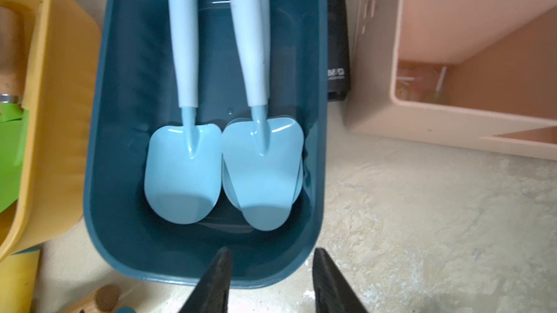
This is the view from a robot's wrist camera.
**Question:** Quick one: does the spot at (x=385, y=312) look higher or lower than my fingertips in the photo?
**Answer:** lower

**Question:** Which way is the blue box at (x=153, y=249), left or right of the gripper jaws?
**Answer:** left

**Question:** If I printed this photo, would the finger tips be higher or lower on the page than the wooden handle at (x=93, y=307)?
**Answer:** higher

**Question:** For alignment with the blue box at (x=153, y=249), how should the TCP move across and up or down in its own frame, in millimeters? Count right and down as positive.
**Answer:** -91, 50

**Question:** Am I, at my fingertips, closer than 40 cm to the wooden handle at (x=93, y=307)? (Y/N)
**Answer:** Y

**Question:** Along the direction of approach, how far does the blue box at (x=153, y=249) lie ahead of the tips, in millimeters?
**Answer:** 47

